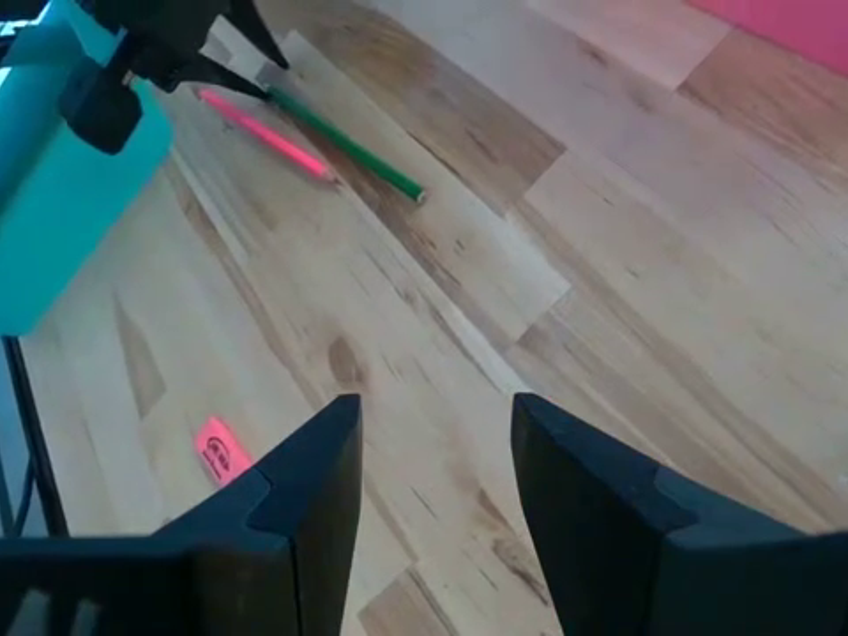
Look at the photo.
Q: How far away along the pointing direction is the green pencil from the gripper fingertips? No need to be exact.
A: Approx. 31 centimetres.
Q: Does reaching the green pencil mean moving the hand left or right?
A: Left.
